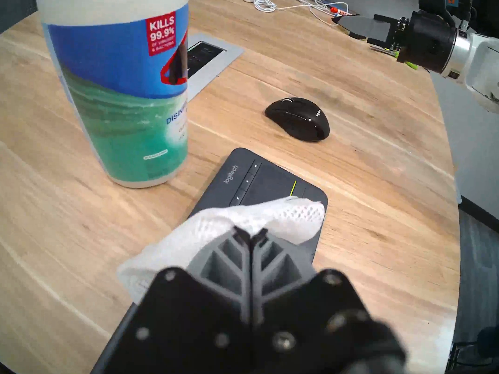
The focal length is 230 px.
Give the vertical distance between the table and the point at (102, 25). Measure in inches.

Measured up from the table, the point at (102, 25) is at 7.2 inches.

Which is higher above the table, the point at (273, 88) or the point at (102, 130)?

Of the point at (273, 88) and the point at (102, 130), the point at (102, 130) is higher.

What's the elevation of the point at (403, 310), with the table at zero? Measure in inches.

Relative to the table, the height of the point at (403, 310) is 0.0 inches.

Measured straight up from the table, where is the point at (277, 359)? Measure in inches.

The point at (277, 359) is 7.2 inches above the table.

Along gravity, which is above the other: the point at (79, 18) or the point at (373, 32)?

Of the point at (79, 18) and the point at (373, 32), the point at (79, 18) is higher.

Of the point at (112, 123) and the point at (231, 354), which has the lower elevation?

The one that's lower is the point at (112, 123).

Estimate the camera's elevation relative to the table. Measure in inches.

The camera is 9.6 inches above the table.

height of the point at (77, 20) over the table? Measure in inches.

Measured up from the table, the point at (77, 20) is at 7.4 inches.

